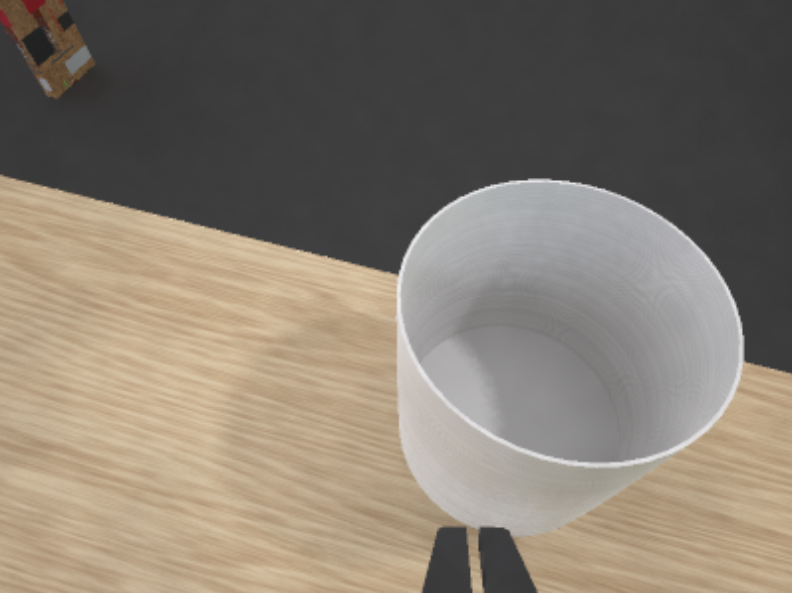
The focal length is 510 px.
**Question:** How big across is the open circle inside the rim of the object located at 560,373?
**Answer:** approximately 9.5cm

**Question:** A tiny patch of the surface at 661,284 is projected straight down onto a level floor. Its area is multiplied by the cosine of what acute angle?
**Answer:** approximately 90 deg

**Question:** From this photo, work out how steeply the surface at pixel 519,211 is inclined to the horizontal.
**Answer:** approximately 90 deg

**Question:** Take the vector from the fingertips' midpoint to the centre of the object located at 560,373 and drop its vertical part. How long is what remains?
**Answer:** approximately 7.4cm

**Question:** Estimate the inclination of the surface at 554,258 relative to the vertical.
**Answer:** approximately 1 deg

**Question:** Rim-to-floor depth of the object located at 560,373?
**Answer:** approximately 8.7cm

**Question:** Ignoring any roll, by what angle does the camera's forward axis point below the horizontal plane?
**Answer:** approximately 54 deg

